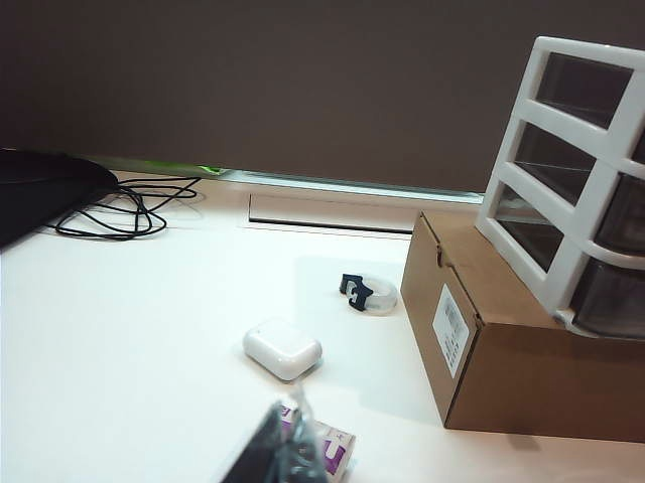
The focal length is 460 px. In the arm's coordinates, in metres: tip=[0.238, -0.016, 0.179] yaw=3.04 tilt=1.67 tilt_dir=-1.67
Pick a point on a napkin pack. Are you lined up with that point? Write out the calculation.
Napkin pack: at (327, 447)
Where the gripper would land if lowered vertically: below the picture
Error right in the picture ≈ 0.023 m
Error up in the picture ≈ 0.113 m
Picture right, in the arm's axes = (cos(yaw), sin(yaw)) = (cos(3.04), sin(3.04)) = (-0.995, 0.101)
Picture up, in the arm's axes = (-sin(yaw), cos(yaw)) = (-0.101, -0.995)
Move = error right × picture right + error up × picture up = 0.023 × (-0.995, 0.101) + 0.113 × (-0.101, -0.995) = (-0.034, -0.110) m
New position = tip + move = (0.238, -0.016) + (-0.034, -0.110) = (0.204, -0.126) m
Distance to move = √((-0.034)² + (-0.110)²) = 0.115 m
Lined up (within 0.02 m)? 0.115 ≥ 0.02, so no
